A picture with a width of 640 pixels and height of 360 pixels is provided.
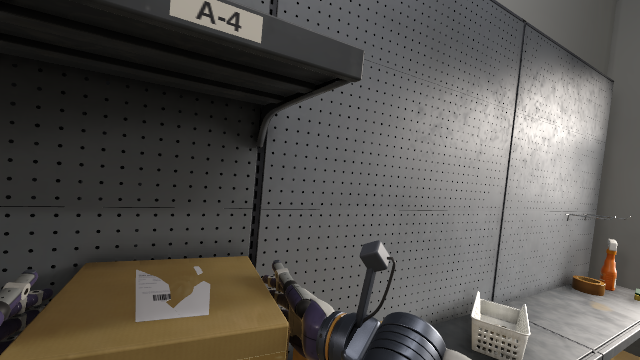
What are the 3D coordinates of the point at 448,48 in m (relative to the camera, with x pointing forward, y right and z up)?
(0.825, 0.359, 0.367)

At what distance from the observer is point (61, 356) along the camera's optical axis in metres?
0.243

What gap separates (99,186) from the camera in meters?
0.447

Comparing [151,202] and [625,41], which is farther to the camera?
[625,41]

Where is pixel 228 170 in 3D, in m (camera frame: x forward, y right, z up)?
(0.543, -0.168, 0.017)

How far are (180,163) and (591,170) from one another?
1.801 m

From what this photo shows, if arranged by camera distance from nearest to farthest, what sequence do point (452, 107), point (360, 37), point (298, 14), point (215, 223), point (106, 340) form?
1. point (106, 340)
2. point (215, 223)
3. point (298, 14)
4. point (360, 37)
5. point (452, 107)

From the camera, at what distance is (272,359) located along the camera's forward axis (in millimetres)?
318

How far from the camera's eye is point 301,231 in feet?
2.076

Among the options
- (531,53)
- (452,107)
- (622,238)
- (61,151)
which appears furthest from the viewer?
(622,238)

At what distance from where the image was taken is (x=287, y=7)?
0.575 m

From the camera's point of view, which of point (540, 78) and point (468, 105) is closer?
point (468, 105)

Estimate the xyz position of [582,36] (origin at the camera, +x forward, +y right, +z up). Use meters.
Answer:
(1.422, 1.264, 0.691)

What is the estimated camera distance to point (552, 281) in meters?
1.303

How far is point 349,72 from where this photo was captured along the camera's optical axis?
302 mm

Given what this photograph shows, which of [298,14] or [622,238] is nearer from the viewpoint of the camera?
[298,14]

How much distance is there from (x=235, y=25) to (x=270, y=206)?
395 mm

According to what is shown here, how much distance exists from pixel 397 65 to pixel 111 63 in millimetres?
601

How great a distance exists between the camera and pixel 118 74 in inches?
16.85

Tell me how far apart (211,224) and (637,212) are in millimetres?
2036

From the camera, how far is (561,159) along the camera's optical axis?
1247 millimetres

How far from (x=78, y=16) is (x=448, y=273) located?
989mm

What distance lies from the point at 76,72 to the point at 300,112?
14.17 inches
